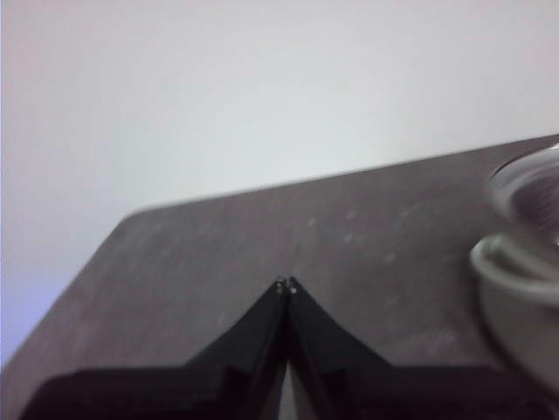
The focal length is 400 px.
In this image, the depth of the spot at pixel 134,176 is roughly 76.3 centimeters.
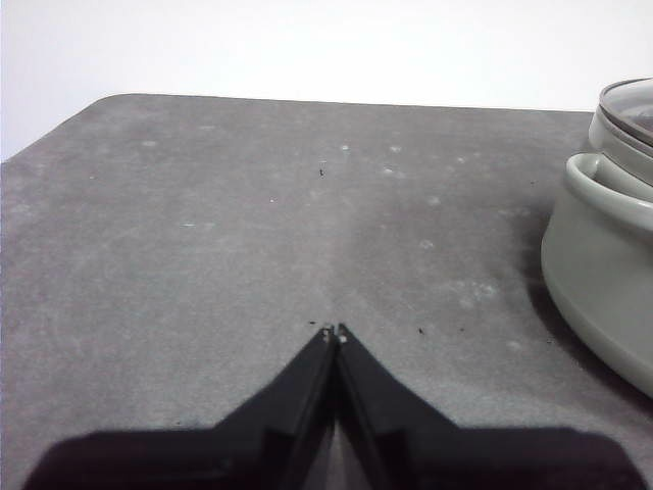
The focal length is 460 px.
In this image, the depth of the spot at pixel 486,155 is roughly 57.1 centimeters.
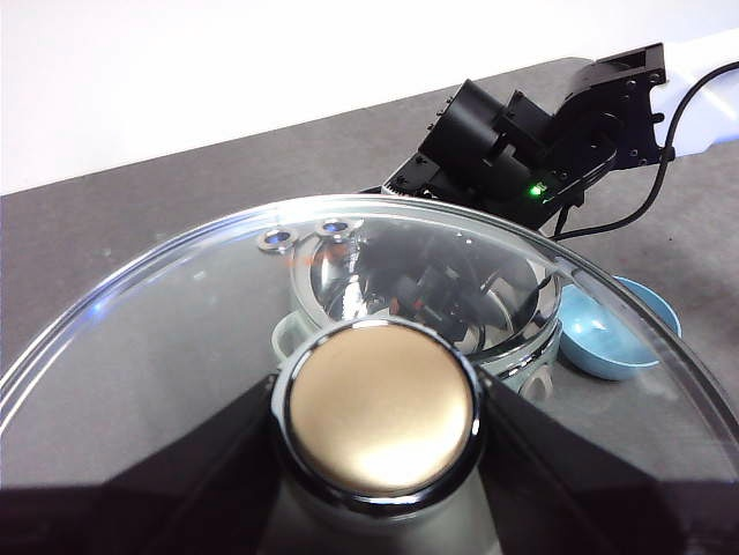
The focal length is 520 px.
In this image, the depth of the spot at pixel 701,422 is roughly 14.1 centimeters.
